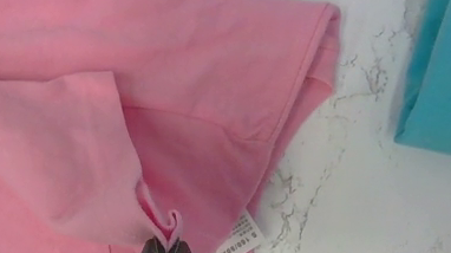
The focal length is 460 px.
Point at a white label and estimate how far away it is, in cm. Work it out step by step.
Pixel: (244, 238)
Edges: (216, 252), (256, 225)
Size in the image = sqrt((256 - 216)^2 + (252 - 225)^2) = 48 px
Physical size: about 2.8 cm
Distance = focal length * physical size / size in the image = 460 * 2.8 / 48 = 26.8 cm
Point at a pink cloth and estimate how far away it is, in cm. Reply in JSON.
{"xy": [6, 125], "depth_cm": 24.1}
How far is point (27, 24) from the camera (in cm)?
27.7
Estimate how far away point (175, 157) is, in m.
0.268
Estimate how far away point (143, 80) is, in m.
0.272
